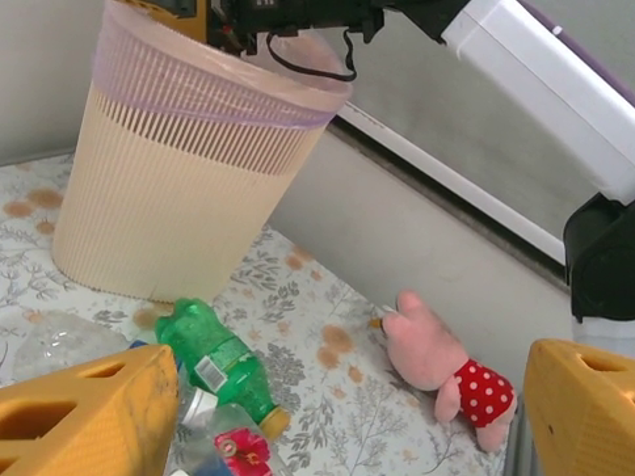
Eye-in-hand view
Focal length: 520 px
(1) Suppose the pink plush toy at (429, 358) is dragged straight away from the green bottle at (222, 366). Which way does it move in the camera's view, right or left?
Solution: right
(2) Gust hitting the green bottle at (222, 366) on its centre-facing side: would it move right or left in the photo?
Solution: left
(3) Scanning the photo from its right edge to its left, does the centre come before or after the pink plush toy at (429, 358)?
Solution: after
